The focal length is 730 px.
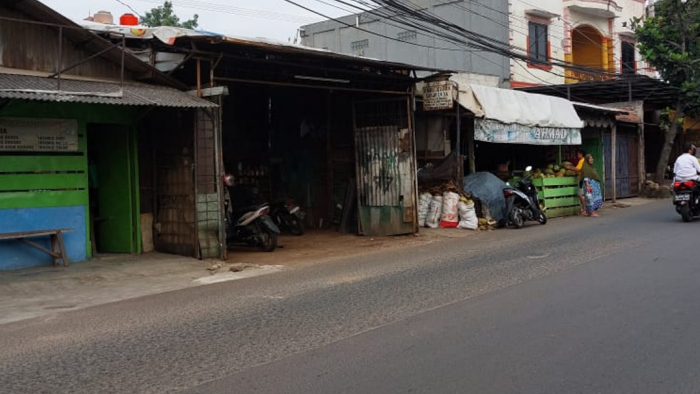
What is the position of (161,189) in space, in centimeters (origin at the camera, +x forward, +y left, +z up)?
(1299, 324, 14)

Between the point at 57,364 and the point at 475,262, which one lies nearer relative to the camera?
the point at 57,364

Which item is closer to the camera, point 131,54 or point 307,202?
point 131,54

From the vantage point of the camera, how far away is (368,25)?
106ft

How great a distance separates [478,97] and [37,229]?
9.19 m

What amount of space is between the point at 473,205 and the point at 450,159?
117 centimetres

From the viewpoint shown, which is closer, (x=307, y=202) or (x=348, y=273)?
(x=348, y=273)

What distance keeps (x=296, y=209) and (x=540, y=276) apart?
7.68 m

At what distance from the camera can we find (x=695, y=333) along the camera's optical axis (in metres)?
5.91

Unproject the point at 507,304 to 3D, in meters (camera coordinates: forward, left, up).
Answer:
(7.36, -1.61, -1.10)

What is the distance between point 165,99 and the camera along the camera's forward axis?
11.2 metres

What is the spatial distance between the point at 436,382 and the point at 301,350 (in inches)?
55.9

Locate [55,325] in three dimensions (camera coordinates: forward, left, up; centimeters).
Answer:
(771, 295, -129)

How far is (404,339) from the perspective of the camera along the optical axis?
6107 millimetres

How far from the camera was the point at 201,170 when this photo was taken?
40.0 feet

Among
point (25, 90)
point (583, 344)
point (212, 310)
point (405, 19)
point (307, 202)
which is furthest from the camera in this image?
point (405, 19)

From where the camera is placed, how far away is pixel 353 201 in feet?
53.6

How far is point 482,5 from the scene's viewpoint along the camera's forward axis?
28.0 metres

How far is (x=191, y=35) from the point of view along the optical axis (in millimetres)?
11622

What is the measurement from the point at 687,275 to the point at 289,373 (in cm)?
560

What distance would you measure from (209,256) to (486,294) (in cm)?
565

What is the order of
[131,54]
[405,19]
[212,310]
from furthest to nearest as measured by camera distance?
[405,19] > [131,54] > [212,310]

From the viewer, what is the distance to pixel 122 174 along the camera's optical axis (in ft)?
41.7
